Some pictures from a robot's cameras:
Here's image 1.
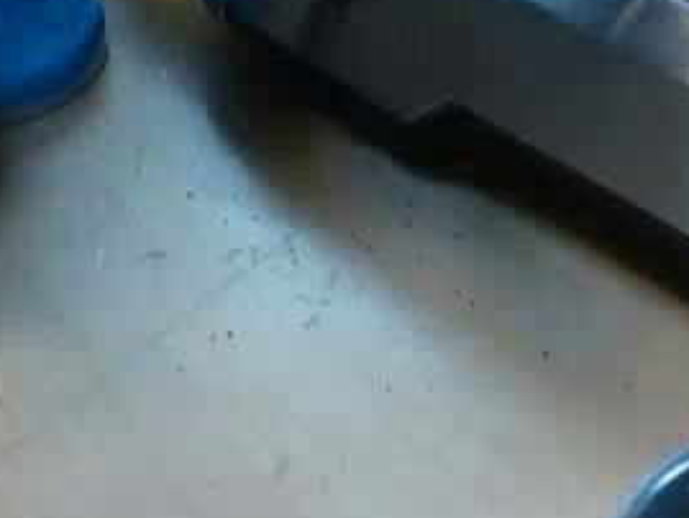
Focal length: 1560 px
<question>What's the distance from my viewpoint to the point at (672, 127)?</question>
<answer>roughly 263mm</answer>
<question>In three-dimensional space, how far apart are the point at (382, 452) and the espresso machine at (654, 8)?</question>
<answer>roughly 87mm</answer>
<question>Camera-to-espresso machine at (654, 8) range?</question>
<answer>roughly 266mm</answer>
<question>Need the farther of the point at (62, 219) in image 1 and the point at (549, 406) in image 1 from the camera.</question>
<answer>the point at (62, 219) in image 1</answer>
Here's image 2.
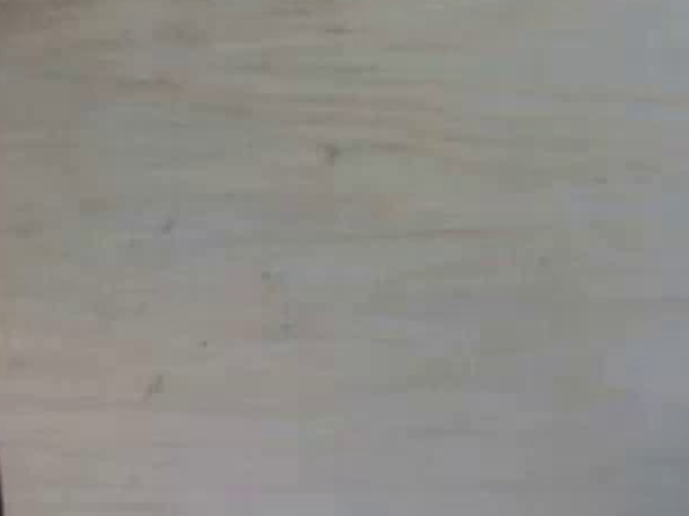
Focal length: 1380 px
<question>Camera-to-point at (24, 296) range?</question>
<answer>roughly 313mm</answer>
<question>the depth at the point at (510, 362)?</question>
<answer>roughly 290mm</answer>
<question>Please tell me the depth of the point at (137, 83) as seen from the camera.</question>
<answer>roughly 334mm</answer>
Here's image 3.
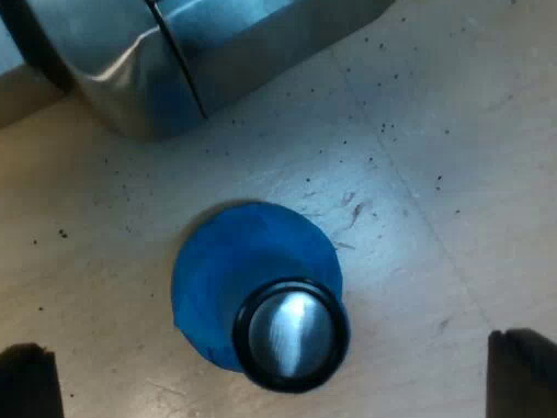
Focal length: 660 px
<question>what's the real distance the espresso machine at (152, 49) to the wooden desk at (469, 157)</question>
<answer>roughly 112mm</answer>
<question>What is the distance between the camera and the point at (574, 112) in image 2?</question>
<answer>roughly 314mm</answer>
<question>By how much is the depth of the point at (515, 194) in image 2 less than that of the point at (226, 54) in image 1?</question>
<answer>50mm</answer>
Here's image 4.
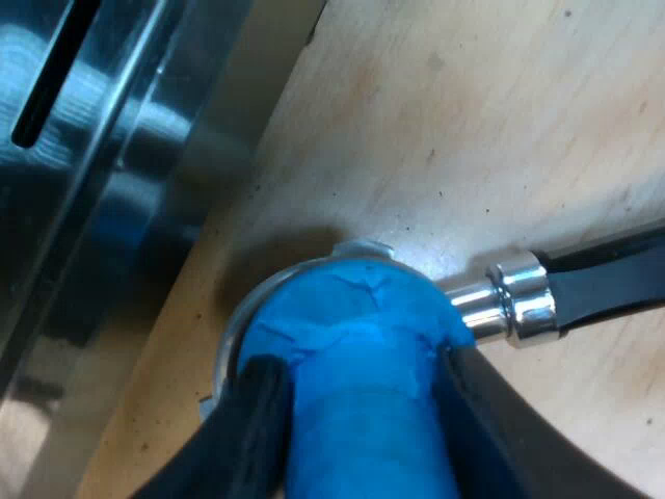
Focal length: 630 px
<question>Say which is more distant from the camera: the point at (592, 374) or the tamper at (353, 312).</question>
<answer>the point at (592, 374)</answer>
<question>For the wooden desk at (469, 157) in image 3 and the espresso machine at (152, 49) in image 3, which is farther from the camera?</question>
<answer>the wooden desk</answer>
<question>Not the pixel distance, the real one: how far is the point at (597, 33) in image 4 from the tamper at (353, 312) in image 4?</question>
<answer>roughly 128mm</answer>
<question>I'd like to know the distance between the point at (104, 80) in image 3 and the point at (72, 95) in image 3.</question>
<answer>roughly 52mm</answer>
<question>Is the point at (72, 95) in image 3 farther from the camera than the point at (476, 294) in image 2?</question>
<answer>no</answer>
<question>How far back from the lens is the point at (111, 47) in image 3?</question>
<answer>roughly 144mm</answer>
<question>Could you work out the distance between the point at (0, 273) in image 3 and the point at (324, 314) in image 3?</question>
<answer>roughly 107mm</answer>
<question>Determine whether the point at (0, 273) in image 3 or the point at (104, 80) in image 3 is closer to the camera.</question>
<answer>the point at (104, 80) in image 3</answer>
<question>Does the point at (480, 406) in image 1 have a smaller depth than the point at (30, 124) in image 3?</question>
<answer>no</answer>
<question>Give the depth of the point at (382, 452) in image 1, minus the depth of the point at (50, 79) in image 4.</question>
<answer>149mm</answer>
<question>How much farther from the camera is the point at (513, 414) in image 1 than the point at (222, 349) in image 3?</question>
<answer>98mm</answer>
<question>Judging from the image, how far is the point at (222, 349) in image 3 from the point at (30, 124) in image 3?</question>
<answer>roughly 86mm</answer>
